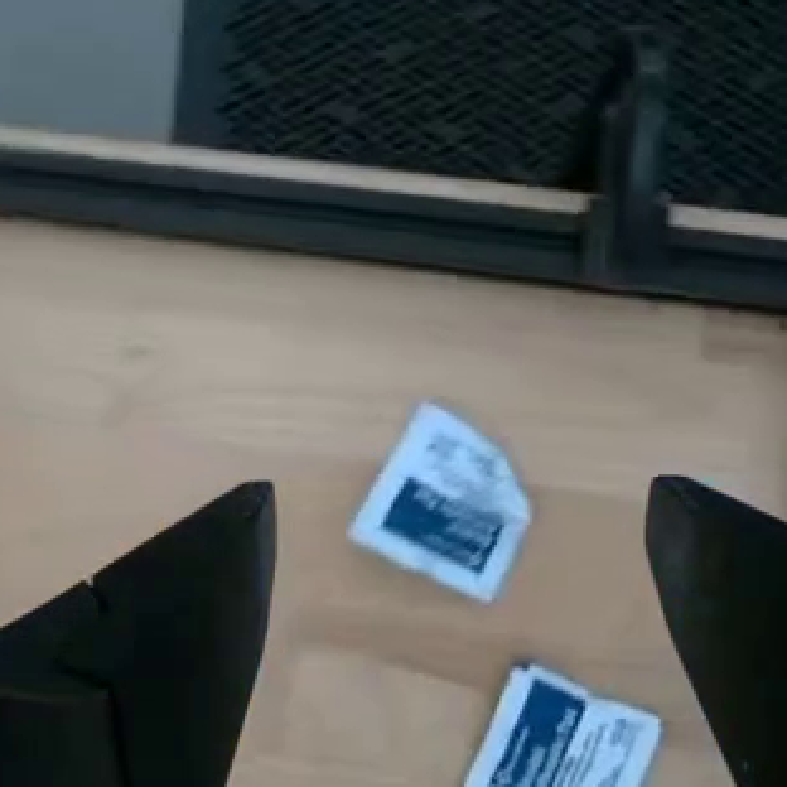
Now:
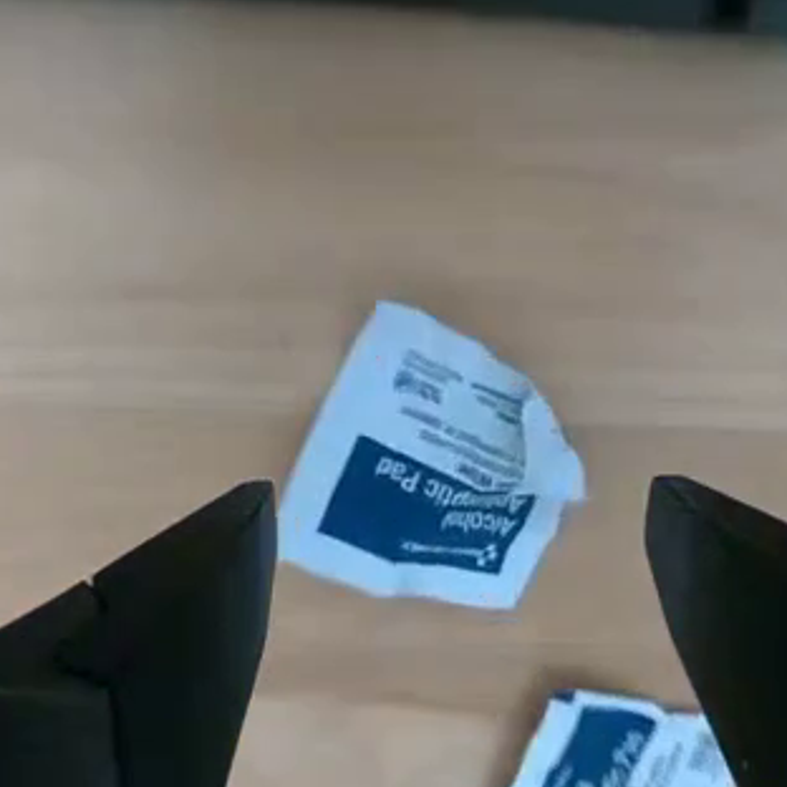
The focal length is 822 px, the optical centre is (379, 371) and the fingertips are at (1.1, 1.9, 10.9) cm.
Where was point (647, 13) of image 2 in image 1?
[543, 272]
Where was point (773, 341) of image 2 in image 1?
[629, 444]
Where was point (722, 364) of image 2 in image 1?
[602, 455]
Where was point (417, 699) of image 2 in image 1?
[427, 662]
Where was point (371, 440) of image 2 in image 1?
[414, 479]
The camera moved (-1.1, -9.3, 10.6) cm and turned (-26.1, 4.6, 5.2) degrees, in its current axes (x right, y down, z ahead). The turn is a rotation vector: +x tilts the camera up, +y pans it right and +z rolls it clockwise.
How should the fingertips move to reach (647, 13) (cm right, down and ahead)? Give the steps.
Same point in image 1: (543, 272)
Lens distortion: small
Without the rotation = (543, 272) rotated by (26.1, -4.6, -5.2) degrees = (468, -172)
Disparity in y = -172 - 13 = -185 px
Pixels from centre = -172 - 371 = -543 px
Depth = (focal length * move down - pixels from centre * move ahead) / disparity = (822 * (-9.3) - (-543) * 10.6) / (-185) = (-7644.6 - (-5755.8)) / (-185) = -1888.8 / (-185) = 10.2 cm
Right of the camera = (x - centre x) * depth / focal length = (647 - 379) * 10.2 / 822 = 3.3 cm
Down from the camera = (y - centre y) * depth / focal length = (13 - 371) * 10.2 / 822 = -4.4 cm
From the fingertips = (right, down, depth) - fingertips = (3.3, -4.4, 10.2) - (1.1, 1.9, 10.9) = (2.2, -6.3, -0.7) cm
Would the fingertips close on that exact spot? no
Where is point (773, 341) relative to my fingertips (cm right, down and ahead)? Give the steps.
Same point in image 1: (629, 444)
Lens distortion: small
Without the rotation = (629, 444) rotated by (26.1, -4.6, -5.2) degrees = (561, 36)
Disparity in y = 36 - 341 = -305 px
Pixels from centre = 36 - 371 = -335 px
Depth = (focal length * move down - pixels from centre * move ahead) / disparity = (822 * (-9.3) - (-335) * 10.6) / (-305) = (-7644.6 - (-3551)) / (-305) = -4093.6 / (-305) = 13.4 cm
Right of the camera = (x - centre x) * depth / focal length = (773 - 379) * 13.4 / 822 = 6.4 cm
Down from the camera = (y - centre y) * depth / focal length = (341 - 371) * 13.4 / 822 = -0.5 cm
From the fingertips = (right, down, depth) - fingertips = (6.4, -0.5, 13.4) - (1.1, 1.9, 10.9) = (5.3, -2.4, 2.5) cm
Would the fingertips close on that exact spot? no
